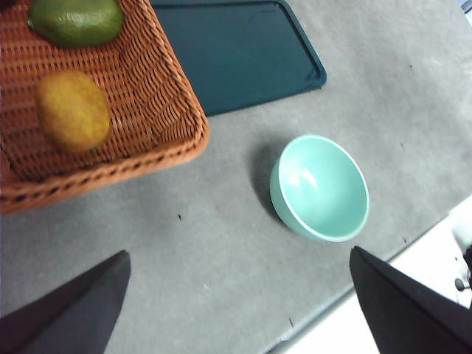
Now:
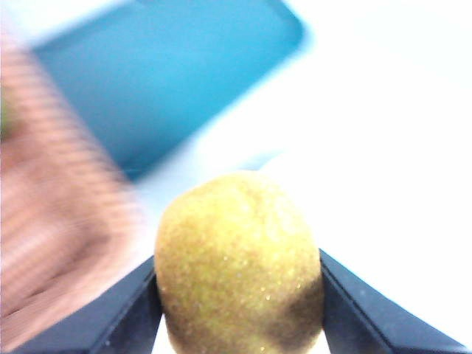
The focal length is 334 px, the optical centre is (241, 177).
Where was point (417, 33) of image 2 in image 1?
[390, 107]
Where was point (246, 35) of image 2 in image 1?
[283, 59]
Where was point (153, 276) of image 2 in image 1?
on the gripper
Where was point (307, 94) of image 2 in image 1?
[315, 113]
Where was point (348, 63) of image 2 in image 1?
[344, 105]
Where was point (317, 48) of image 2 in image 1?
[326, 88]
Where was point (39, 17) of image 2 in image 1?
out of view
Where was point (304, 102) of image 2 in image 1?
[312, 117]
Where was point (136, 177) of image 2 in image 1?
hidden
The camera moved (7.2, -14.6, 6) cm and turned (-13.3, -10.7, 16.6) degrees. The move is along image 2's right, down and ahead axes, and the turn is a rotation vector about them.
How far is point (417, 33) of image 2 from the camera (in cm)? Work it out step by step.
Same point in image 1: (390, 107)
Lens distortion: small
Corrected for the turn = (390, 107) rotated by (13.3, 10.7, -16.6) degrees = (447, -53)
Disparity in y = -53 - 33 = -86 px
Pixels from centre = -53 - 177 = -230 px
Depth = (focal length · move down - pixels from centre · move ahead) / disparity = (334 · (-14.6) - (-230) · 6) / (-86) = (-4876.4 - (-1380)) / (-86) = -3496.4 / (-86) = 40.7 cm
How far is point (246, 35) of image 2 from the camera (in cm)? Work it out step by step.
Same point in image 1: (283, 59)
Lens distortion: small
Corrected for the turn = (283, 59) rotated by (13.3, 10.7, -16.6) degrees = (303, -62)
Disparity in y = -62 - 35 = -97 px
Pixels from centre = -62 - 177 = -239 px
Depth = (focal length · move down - pixels from centre · move ahead) / disparity = (334 · (-14.6) - (-239) · 6) / (-97) = (-4876.4 - (-1434)) / (-97) = -3442.4 / (-97) = 35.5 cm
